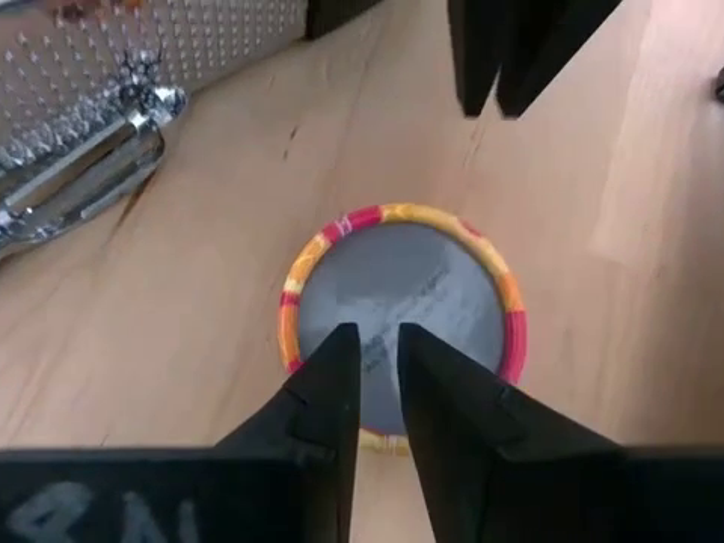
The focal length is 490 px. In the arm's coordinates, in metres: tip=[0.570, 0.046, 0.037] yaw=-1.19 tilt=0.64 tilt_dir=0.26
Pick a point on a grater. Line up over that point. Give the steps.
Grater: at (33, 91)
Going straight down, the gripper lands at: (363, 366)
Error right in the image ≈ -0.083 m
Error up in the image ≈ 0.061 m
Image right, in the arm's axes = (cos(yaw), sin(yaw)) = (cos(-1.19), sin(-1.19)) = (0.372, -0.928)
Image up, in the arm's axes = (-sin(yaw), cos(yaw)) = (0.928, 0.372)
Move = error right × image right + error up × image up = -0.083 × (0.372, -0.928) + 0.061 × (0.928, 0.372) = (0.026, 0.100) m
Goal = tip + move = (0.570, 0.046) + (0.026, 0.100) = (0.596, 0.146) m
Distance to move = √(0.026² + 0.100²) = 0.103 m
Already lined up (within 0.02 m)? 0.103 ≥ 0.02, so no
